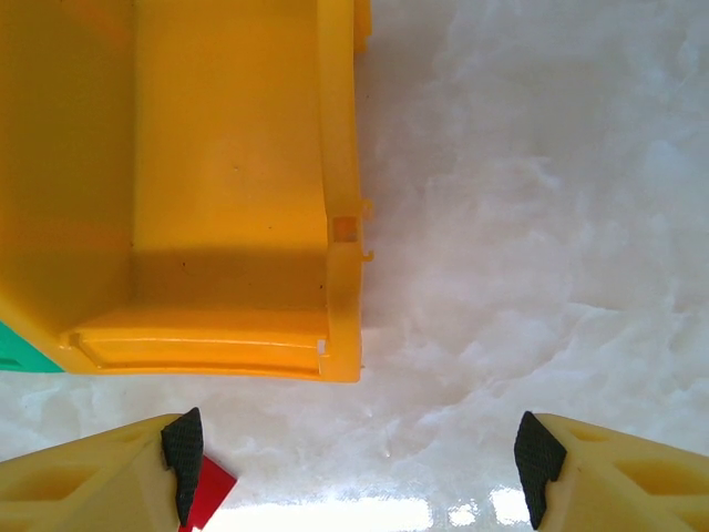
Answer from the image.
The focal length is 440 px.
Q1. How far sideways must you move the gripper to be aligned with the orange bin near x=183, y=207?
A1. left by 0.080 metres

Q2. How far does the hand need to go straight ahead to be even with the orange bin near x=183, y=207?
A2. around 0.126 metres

